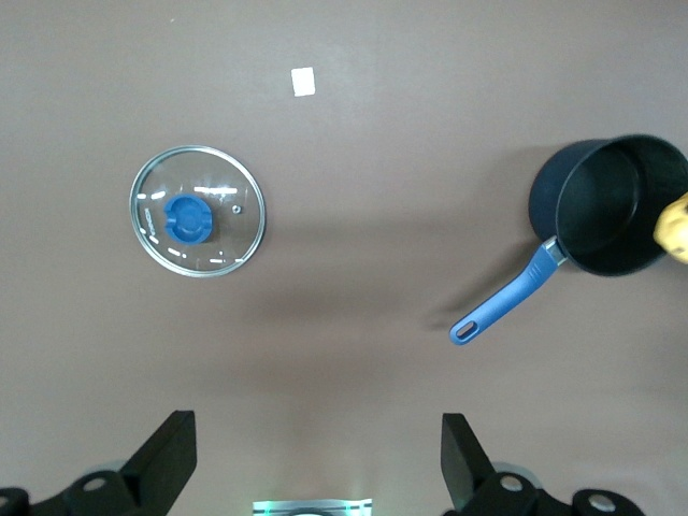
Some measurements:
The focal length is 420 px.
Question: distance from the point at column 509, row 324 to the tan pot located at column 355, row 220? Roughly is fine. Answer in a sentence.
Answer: No tan pot in view, so I can't say.

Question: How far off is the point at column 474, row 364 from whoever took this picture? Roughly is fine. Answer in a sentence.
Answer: It's roughly 63 cm from the lens.

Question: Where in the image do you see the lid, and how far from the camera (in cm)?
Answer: column 197, row 212, 49 cm

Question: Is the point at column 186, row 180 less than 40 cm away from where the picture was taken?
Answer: No

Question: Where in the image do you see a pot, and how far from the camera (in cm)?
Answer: column 616, row 203, 57 cm

